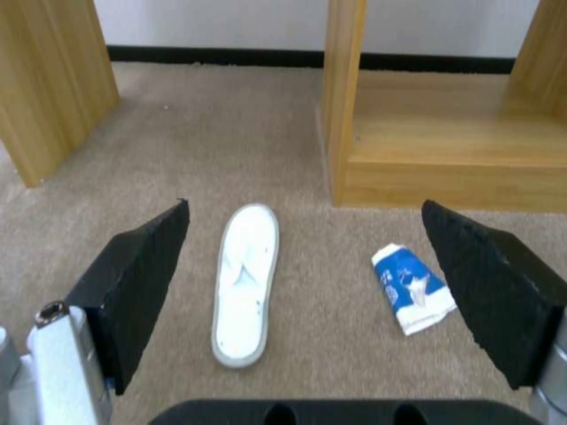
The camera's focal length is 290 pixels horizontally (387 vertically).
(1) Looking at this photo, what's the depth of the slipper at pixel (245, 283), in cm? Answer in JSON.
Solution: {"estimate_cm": 47.0}
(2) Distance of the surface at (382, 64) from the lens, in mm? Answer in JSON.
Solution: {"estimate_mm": 1054}
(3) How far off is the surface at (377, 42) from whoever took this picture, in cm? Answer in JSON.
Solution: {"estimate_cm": 103.8}
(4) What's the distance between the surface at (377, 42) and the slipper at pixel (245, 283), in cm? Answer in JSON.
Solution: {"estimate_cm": 88.8}
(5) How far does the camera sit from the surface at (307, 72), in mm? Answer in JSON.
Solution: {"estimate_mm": 1074}
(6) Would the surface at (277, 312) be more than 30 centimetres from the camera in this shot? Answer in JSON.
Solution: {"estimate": true}
